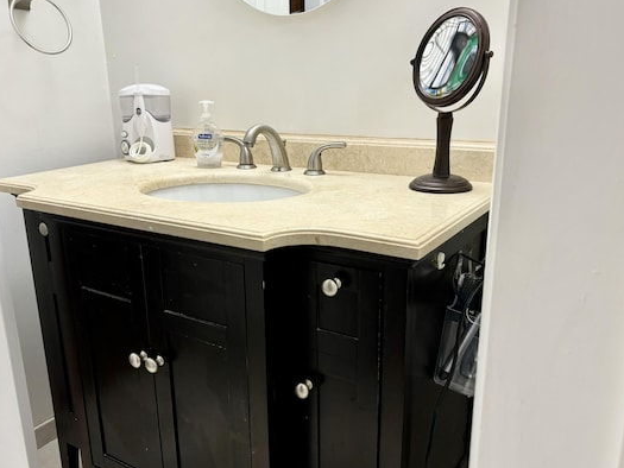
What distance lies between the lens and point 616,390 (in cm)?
31

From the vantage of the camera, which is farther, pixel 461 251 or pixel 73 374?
pixel 73 374

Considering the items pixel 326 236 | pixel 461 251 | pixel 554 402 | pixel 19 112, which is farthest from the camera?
pixel 19 112

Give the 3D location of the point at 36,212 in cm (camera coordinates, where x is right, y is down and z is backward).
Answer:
(-61, -5, -117)

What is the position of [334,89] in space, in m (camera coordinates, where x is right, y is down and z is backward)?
(0.06, -0.37, -1.39)

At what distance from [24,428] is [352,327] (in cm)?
93

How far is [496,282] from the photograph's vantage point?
0.34m

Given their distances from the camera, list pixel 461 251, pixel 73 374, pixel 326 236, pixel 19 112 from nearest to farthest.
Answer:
pixel 326 236 → pixel 461 251 → pixel 73 374 → pixel 19 112

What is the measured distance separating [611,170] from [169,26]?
154 centimetres

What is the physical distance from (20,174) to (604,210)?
5.19 feet

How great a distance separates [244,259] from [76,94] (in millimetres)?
1089

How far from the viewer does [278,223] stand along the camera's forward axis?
88 centimetres

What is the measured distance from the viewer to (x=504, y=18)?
1.16m

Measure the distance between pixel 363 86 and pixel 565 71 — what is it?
3.60ft

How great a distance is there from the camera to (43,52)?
1.49 metres

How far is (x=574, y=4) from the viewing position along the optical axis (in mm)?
280

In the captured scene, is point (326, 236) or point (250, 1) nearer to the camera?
point (326, 236)

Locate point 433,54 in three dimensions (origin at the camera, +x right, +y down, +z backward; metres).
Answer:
(0.24, -0.36, -1.08)

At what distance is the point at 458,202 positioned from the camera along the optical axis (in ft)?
3.34

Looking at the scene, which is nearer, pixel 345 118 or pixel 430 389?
pixel 430 389

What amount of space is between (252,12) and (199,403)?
1.01 meters

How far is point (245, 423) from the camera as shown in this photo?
3.24 ft

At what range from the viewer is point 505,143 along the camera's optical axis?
319 mm
